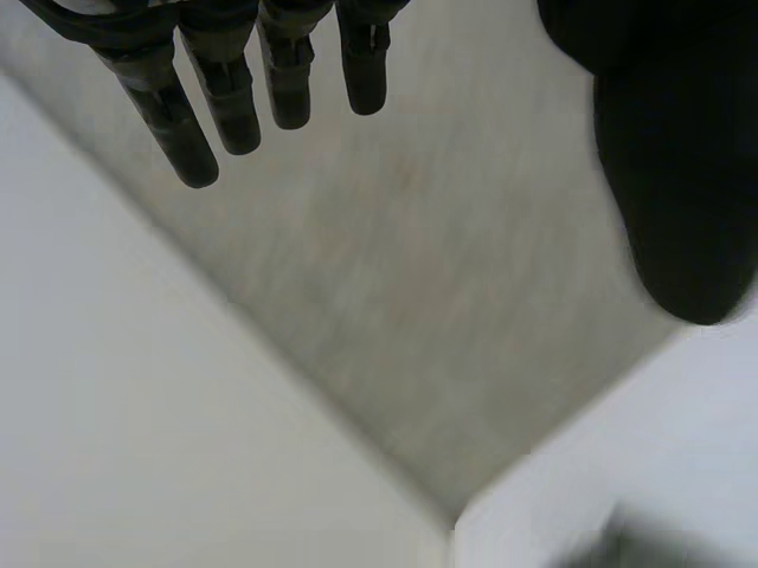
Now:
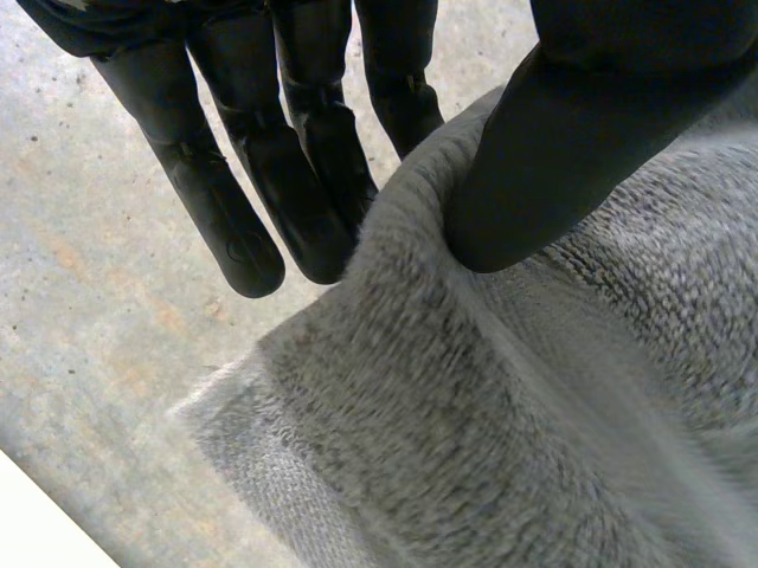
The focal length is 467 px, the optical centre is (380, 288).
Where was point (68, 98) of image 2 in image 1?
out of view
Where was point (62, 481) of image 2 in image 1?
[277, 327]
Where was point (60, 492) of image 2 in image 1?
[278, 338]
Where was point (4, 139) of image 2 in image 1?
out of view
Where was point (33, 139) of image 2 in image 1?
out of view
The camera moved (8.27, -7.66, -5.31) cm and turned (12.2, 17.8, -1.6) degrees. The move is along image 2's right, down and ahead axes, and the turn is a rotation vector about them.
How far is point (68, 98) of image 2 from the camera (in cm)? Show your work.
Same point in image 1: out of view, so can't triangulate
Estimated depth ≈ 64.5 cm
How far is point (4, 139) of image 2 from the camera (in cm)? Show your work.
Same point in image 1: out of view, so can't triangulate
Estimated depth ≈ 62.8 cm
